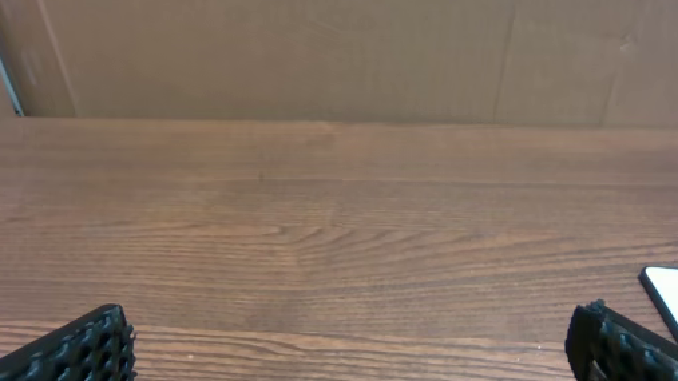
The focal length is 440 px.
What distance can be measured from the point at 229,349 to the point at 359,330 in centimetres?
8.9

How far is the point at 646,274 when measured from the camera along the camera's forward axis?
1.101ft

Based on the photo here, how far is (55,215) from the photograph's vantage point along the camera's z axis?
43.7 cm

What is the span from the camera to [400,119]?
0.626m

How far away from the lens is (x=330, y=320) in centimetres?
31.5

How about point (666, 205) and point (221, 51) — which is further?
point (221, 51)

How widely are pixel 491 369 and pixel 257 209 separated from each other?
0.257m

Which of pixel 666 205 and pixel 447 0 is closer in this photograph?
pixel 666 205

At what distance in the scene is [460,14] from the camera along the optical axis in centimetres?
54.1

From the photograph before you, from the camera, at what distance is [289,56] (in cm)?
59.6

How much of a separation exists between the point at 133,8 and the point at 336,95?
30.3 centimetres

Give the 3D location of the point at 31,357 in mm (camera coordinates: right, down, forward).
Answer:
(-50, 27, 72)

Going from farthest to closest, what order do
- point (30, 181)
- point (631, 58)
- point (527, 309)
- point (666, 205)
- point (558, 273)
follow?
point (631, 58) → point (30, 181) → point (666, 205) → point (558, 273) → point (527, 309)

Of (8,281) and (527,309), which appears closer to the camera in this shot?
(527,309)

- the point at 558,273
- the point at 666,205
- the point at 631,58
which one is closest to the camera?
the point at 558,273

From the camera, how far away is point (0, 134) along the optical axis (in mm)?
615

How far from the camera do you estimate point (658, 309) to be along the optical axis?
31.4cm

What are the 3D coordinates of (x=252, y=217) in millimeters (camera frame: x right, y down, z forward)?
(-84, 26, 425)

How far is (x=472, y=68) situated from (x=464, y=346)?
0.401 meters

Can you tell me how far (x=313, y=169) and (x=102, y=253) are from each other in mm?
230

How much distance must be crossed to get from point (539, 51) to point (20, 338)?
0.614 meters

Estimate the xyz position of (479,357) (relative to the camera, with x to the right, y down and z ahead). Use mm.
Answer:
(92, 109, 285)

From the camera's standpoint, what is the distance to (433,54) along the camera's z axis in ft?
1.874
